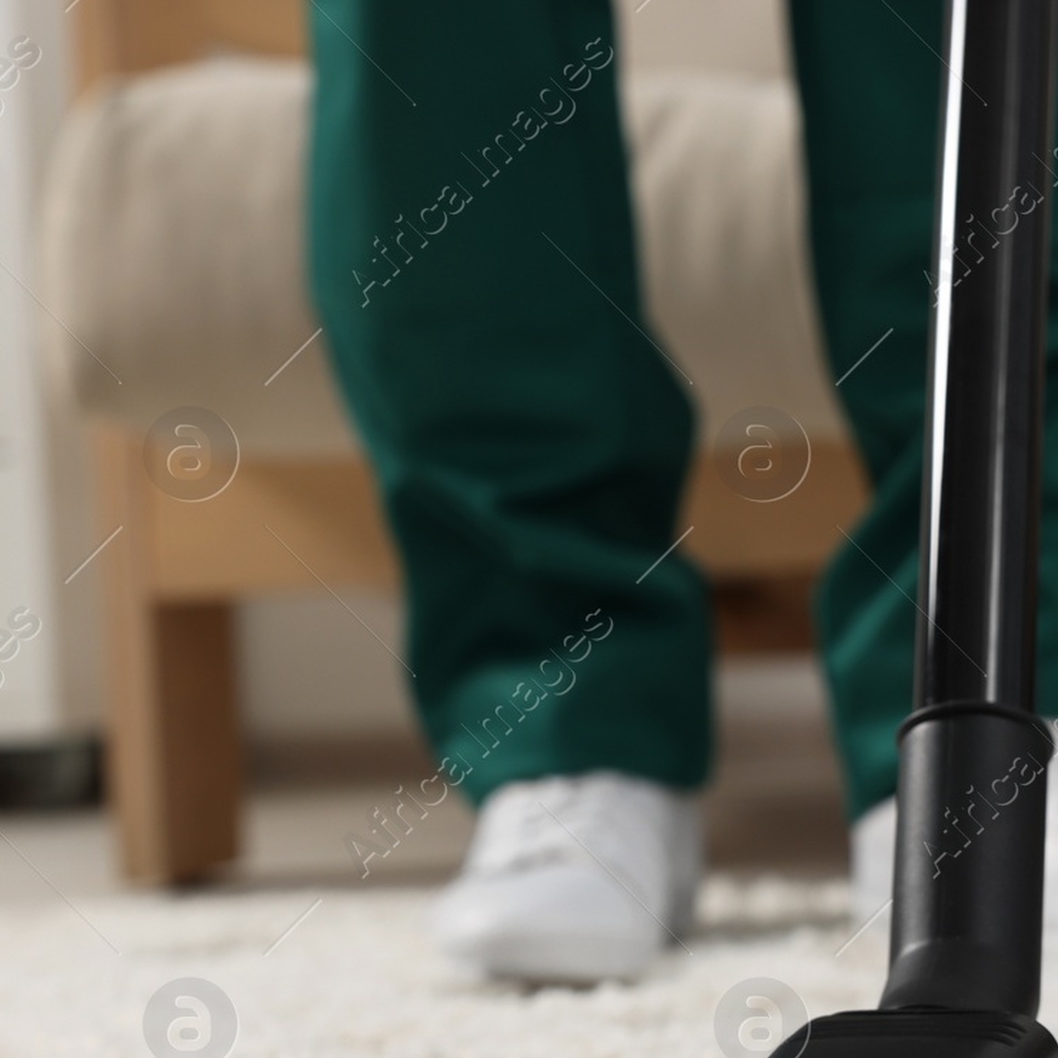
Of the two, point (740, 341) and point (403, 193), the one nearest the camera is point (403, 193).
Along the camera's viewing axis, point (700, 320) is 1.58 m out.
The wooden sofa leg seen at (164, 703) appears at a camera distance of 1.77 m.
